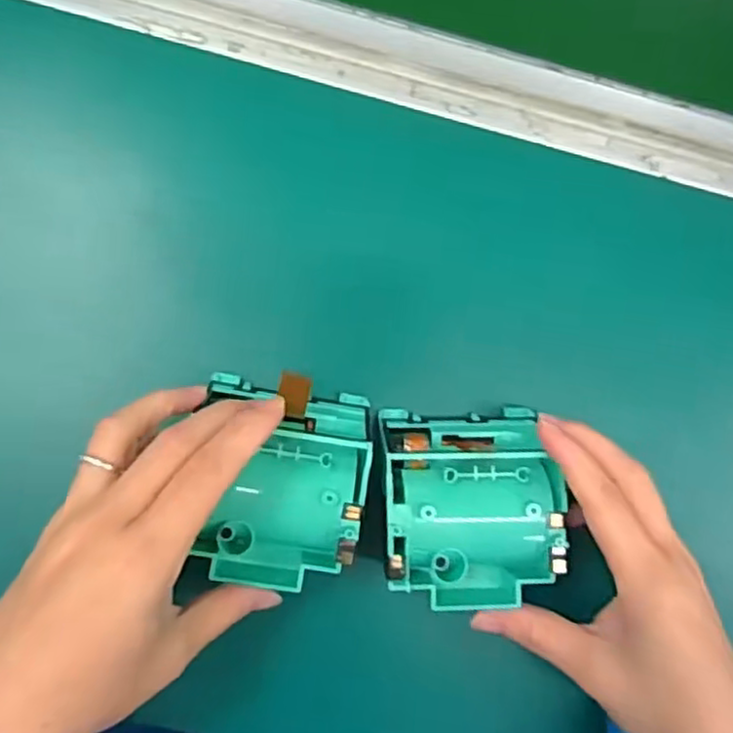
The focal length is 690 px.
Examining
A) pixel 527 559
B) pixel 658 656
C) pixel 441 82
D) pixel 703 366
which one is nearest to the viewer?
pixel 658 656

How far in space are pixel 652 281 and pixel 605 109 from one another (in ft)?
1.58

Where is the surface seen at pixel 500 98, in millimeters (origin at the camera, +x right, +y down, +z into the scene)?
(65, -129, 331)

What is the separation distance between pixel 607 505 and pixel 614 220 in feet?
1.97

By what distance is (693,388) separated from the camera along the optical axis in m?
0.76

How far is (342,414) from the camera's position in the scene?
0.30 m

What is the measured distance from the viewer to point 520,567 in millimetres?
285

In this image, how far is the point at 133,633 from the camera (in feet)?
0.74

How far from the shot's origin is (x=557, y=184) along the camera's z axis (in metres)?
0.80

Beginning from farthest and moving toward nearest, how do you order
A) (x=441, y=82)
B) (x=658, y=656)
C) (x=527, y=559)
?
(x=441, y=82), (x=527, y=559), (x=658, y=656)

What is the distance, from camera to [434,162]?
0.84 meters

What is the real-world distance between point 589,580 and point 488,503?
5.0cm

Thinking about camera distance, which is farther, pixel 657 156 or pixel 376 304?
pixel 376 304

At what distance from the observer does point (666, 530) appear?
0.894ft

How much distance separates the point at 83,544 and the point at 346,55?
0.791 ft

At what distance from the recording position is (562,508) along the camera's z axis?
0.938ft

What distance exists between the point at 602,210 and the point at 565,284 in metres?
0.09

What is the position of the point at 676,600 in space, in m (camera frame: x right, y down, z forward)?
(0.114, 0.086, 0.256)

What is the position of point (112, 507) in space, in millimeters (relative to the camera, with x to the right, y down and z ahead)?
(-85, 47, 233)

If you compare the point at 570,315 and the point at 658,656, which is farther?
the point at 570,315

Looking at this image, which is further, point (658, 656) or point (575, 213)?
point (575, 213)

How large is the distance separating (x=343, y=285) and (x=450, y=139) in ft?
0.72

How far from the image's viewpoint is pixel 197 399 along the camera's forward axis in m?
0.28
